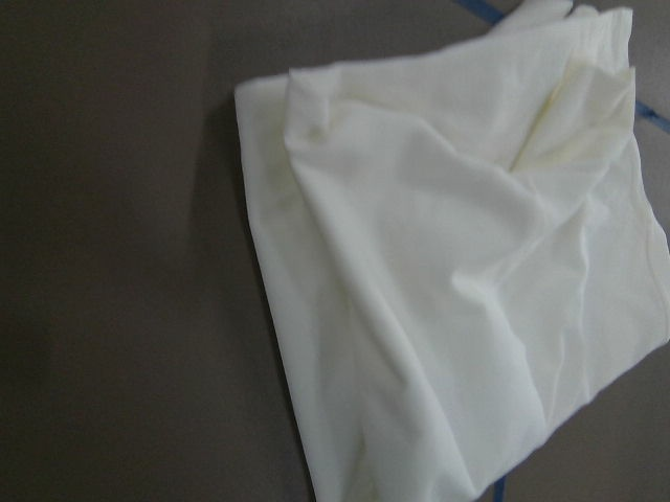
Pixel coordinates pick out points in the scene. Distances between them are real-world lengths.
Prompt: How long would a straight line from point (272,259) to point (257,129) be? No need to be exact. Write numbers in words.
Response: Six centimetres.

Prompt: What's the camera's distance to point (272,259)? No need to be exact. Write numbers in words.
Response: Twenty-three centimetres.

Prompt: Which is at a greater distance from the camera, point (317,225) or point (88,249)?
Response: Point (317,225).

